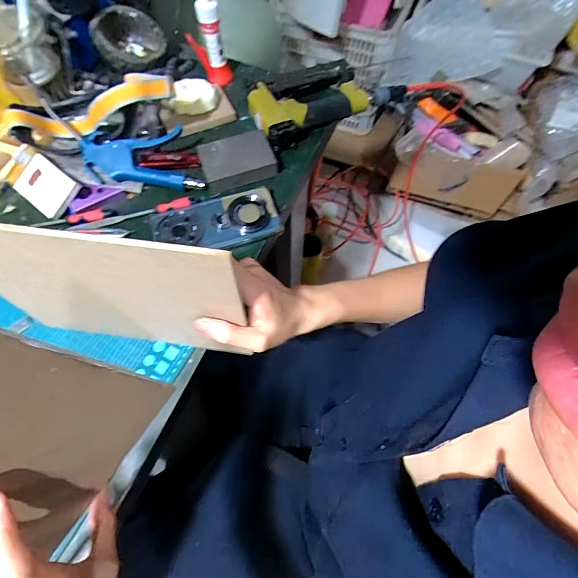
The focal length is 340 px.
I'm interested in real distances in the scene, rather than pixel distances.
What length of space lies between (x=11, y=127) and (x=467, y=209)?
120.3 centimetres

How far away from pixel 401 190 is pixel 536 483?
3.731 ft

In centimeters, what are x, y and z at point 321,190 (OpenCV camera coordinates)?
(13.4, -40.7, 141.6)

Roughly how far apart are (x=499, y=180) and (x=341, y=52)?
640mm

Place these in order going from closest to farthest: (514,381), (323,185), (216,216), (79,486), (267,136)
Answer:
(514,381) < (79,486) < (216,216) < (267,136) < (323,185)

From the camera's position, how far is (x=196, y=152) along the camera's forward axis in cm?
49.4

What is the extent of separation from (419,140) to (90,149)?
0.890 meters

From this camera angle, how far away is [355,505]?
10.85 inches

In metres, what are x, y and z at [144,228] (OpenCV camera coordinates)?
(-0.184, -0.077, 0.437)

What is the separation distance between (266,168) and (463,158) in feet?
2.608

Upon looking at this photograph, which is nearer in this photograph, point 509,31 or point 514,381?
point 514,381

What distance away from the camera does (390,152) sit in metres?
1.149

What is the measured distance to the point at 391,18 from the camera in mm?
1032

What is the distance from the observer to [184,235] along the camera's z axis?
0.436 metres

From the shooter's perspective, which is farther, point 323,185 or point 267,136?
point 323,185

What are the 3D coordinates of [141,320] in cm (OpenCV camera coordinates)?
(-14.5, 3.1, 33.8)

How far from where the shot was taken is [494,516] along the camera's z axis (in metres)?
0.150

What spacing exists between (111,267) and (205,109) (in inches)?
14.31

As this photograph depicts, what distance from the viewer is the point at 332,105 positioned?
1.711 feet

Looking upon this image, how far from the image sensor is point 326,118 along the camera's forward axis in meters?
0.519

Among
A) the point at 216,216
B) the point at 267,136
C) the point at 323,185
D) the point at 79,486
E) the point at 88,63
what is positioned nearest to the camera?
the point at 79,486

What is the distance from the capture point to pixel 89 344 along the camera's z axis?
1.278 ft

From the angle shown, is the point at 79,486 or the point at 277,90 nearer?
the point at 79,486
